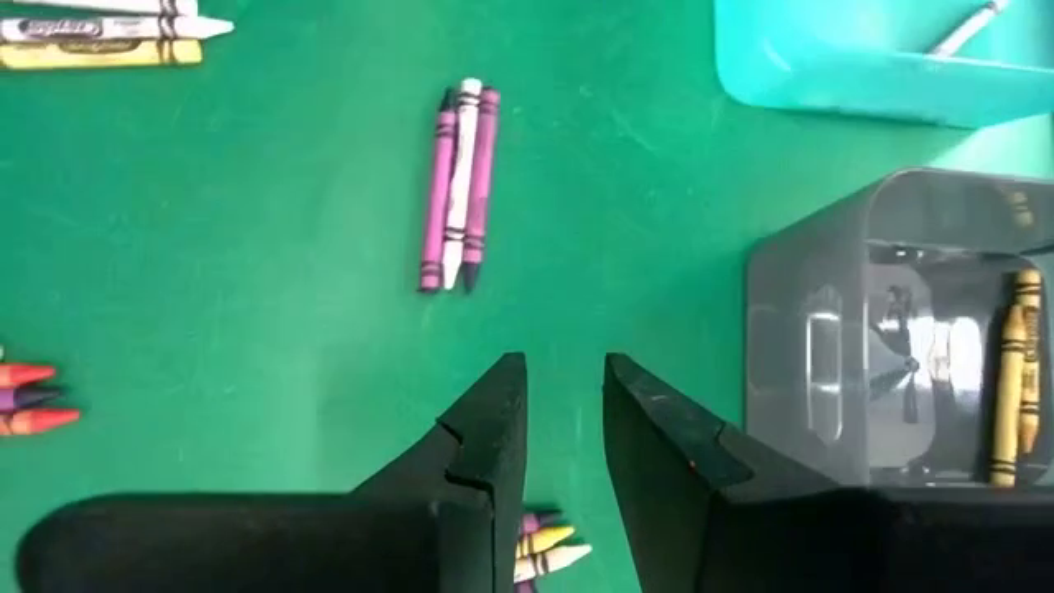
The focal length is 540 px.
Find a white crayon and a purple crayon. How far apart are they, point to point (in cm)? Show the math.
White crayon: at (470, 84), depth ≈ 23.4 cm
Purple crayon: at (448, 117), depth ≈ 23.3 cm
Offset in the image plane ≈ 1.8 cm
Depth offset = 23.4 - 23.3 = 0.1 cm
Straight-line distance = √(offset in the image plane² + depth offset²) = √(1.8² + 0.1²) = 1.8 cm
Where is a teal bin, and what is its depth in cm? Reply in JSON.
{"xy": [814, 55], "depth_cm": 21.1}
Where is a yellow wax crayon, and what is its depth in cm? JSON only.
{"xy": [116, 51], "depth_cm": 21.4}
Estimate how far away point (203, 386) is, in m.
0.213
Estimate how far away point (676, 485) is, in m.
0.071
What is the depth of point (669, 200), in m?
0.255
